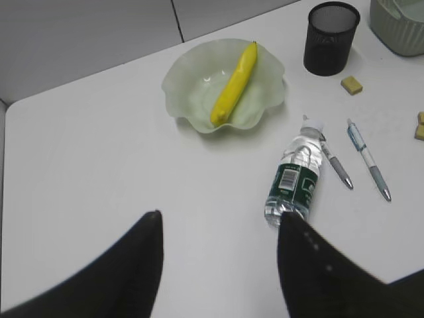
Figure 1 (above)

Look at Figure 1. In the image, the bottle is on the right.
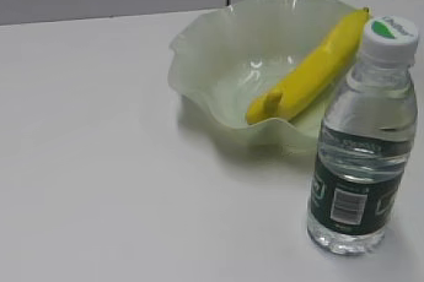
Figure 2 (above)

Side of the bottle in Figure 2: right.
